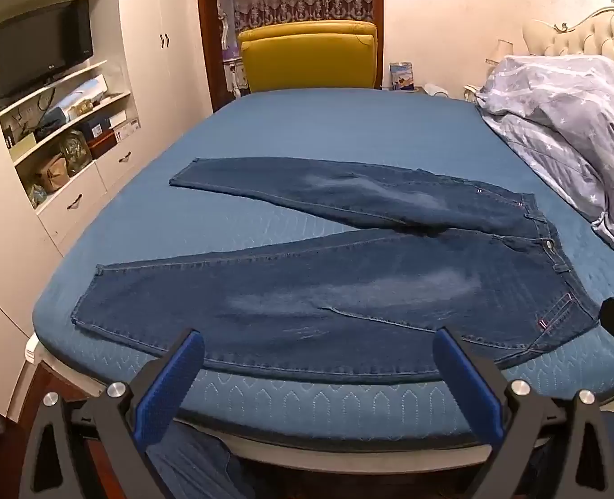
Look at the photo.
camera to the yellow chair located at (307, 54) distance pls 137.0 cm
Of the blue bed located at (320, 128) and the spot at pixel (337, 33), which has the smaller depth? the blue bed located at (320, 128)
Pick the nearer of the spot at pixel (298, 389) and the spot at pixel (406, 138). the spot at pixel (298, 389)
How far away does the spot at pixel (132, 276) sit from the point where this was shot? 45.3 cm
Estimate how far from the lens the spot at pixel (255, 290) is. 41.9 cm
